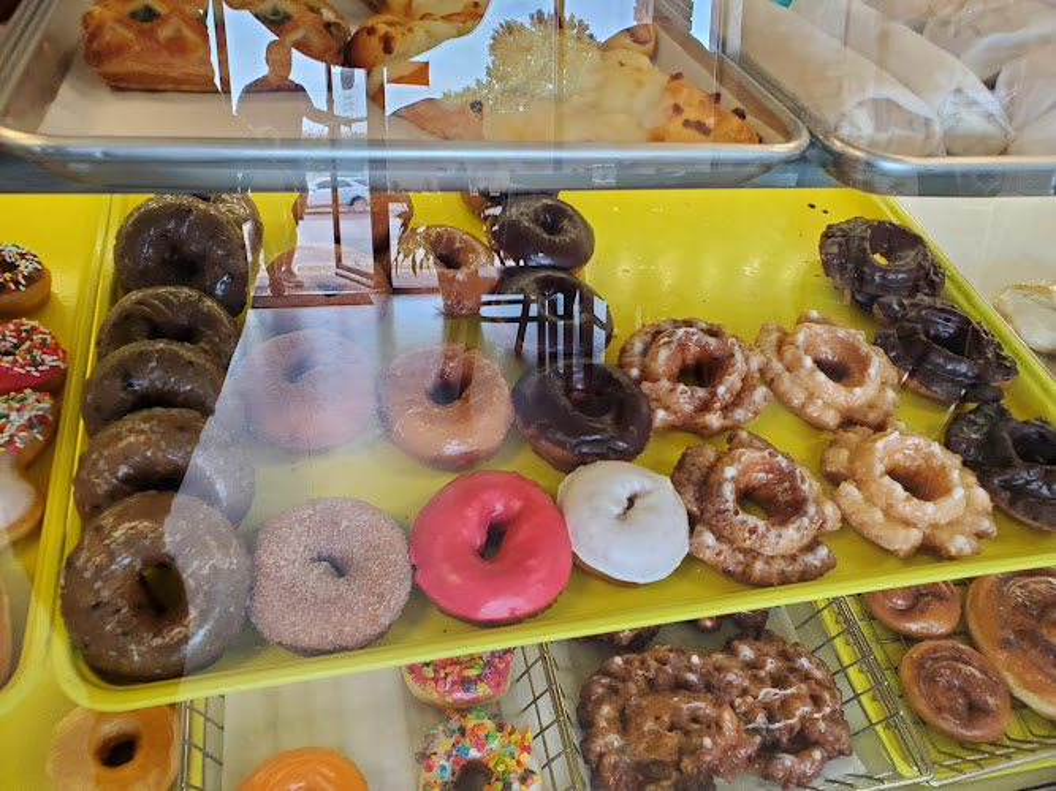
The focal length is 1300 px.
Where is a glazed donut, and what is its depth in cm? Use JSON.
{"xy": [154, 587], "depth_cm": 59.5}
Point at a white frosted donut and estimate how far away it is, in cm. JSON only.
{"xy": [624, 521], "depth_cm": 66.6}
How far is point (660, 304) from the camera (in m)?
0.809
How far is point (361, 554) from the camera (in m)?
0.640
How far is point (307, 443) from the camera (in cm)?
68.6
